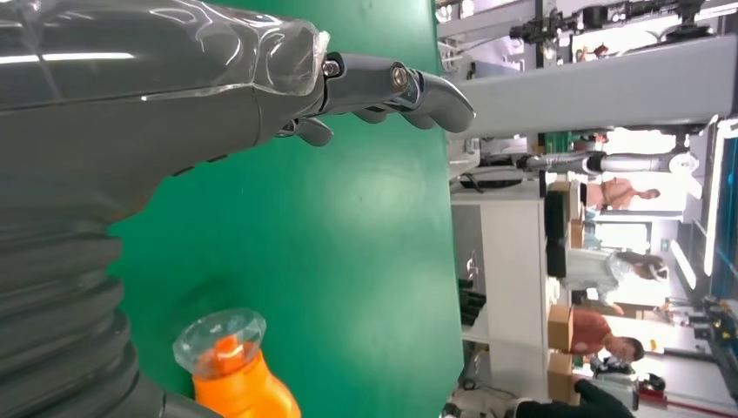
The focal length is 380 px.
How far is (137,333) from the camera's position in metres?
0.273

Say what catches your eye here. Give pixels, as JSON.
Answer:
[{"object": "clear faceted cap", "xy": [220, 339]}]

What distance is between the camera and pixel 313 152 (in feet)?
1.341
